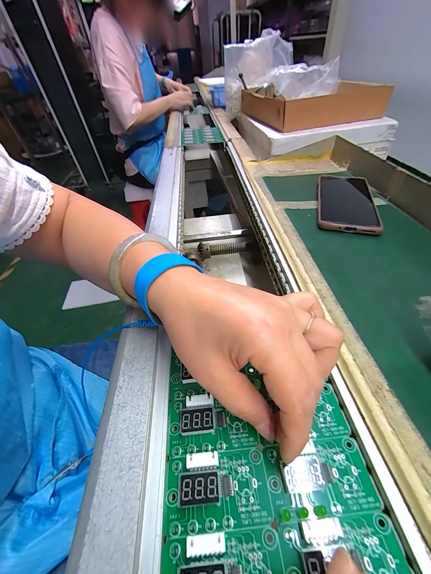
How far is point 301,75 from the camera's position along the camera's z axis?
1.886 feet

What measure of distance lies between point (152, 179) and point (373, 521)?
1381 mm

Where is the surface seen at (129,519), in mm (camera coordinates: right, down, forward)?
(-47, 126, 128)

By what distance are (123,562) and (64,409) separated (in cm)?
22.8

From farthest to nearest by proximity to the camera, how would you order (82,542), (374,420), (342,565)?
(374,420), (82,542), (342,565)

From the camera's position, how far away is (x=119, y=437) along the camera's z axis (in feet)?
0.509

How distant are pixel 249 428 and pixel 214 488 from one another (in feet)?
0.134

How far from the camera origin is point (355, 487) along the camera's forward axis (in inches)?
5.51

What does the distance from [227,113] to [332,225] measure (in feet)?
3.096

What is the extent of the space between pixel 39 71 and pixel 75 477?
2.654m

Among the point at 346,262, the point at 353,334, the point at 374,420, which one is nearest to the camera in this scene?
the point at 374,420

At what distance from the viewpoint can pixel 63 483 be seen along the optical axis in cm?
26.6

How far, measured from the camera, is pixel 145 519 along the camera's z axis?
5.17 inches

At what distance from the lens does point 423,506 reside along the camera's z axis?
124mm

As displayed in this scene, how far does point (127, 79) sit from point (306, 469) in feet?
4.556

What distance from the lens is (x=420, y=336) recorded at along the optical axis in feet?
0.637

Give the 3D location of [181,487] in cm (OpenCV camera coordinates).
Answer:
(-2.0, 11.9, 13.9)

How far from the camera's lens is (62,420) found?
0.946ft

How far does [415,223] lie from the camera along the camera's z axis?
1.027ft

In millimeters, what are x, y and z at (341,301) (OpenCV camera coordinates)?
(119, 14, 221)

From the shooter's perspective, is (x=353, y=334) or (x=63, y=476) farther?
(x=63, y=476)

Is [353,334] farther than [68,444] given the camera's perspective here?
No
